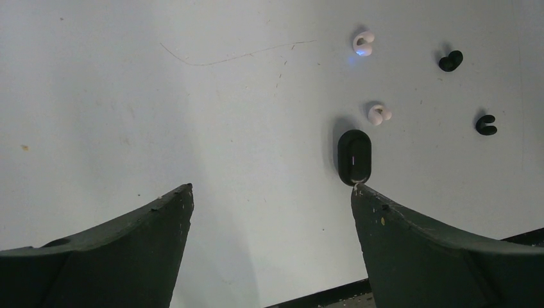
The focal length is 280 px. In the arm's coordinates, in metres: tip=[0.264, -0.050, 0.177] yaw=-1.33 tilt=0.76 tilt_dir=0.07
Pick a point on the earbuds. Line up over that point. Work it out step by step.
Earbuds: pixel (379, 114)
Where the gripper would land: (248, 152)
Error right in the image: about 0.158 m
Error up in the image: about 0.043 m
Image right, in the arm's axes = (cos(yaw), sin(yaw)) = (cos(-1.33), sin(-1.33)) = (0.238, -0.971)
Image up, in the arm's axes = (-sin(yaw), cos(yaw)) = (0.971, 0.238)
Move = error right * image right + error up * image up = 0.158 * (0.238, -0.971) + 0.043 * (0.971, 0.238) = (0.079, -0.143) m
Goal = tip + move = (0.264, -0.050) + (0.079, -0.143) = (0.343, -0.193) m
Length of the move = sqrt(0.079^2 + (-0.143)^2) = 0.163 m
Lined up already (within 0.02 m)? 0.163 >= 0.02, so no
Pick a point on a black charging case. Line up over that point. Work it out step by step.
Black charging case: pixel (354, 158)
Where the gripper would land: (248, 152)
Error right in the image: about 0.119 m
Error up in the image: about -0.007 m
Image right, in the arm's axes = (cos(yaw), sin(yaw)) = (cos(-1.33), sin(-1.33)) = (0.238, -0.971)
Image up, in the arm's axes = (-sin(yaw), cos(yaw)) = (0.971, 0.238)
Move = error right * image right + error up * image up = 0.119 * (0.238, -0.971) + (-0.007) * (0.971, 0.238) = (0.022, -0.117) m
Goal = tip + move = (0.264, -0.050) + (0.022, -0.117) = (0.286, -0.167) m
Length of the move = sqrt(0.022^2 + (-0.117)^2) = 0.119 m
Lined up already (within 0.02 m)? 0.119 >= 0.02, so no
